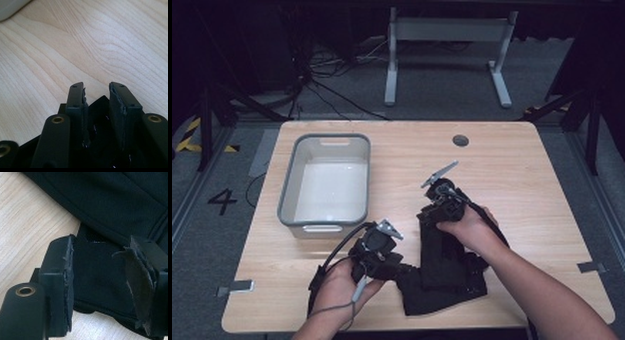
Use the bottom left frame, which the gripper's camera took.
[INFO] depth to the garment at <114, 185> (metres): 0.19
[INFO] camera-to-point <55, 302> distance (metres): 0.08
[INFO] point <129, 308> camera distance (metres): 0.16
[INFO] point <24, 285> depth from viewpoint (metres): 0.08
